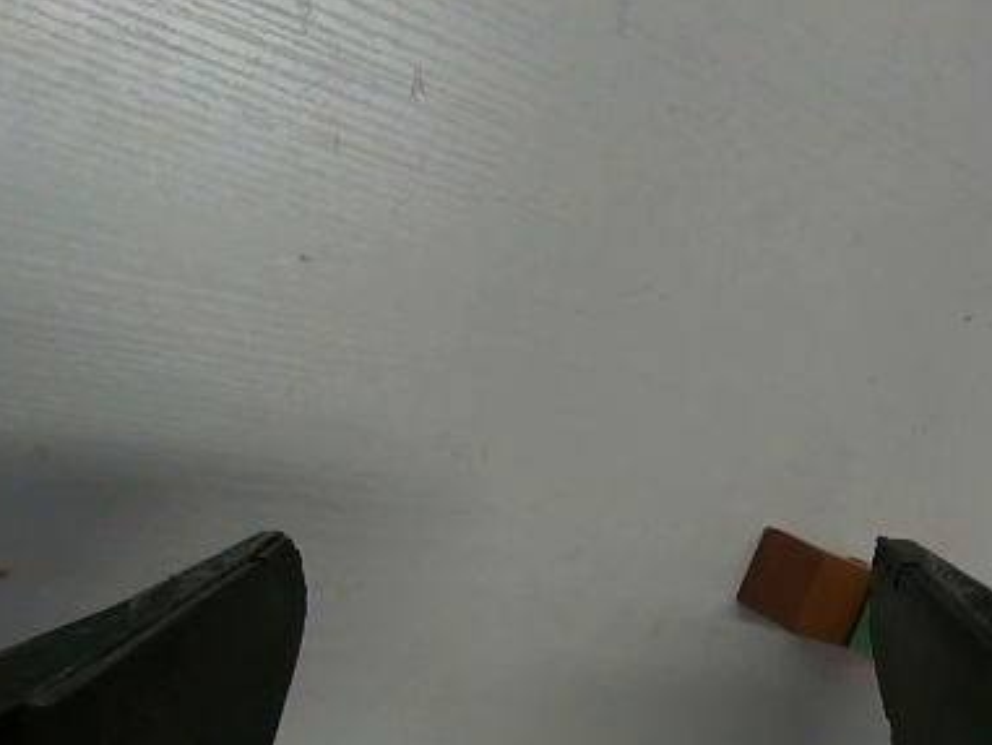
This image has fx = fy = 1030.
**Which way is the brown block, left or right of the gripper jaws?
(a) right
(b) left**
(a) right

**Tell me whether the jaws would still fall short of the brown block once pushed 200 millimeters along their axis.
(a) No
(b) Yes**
(a) No

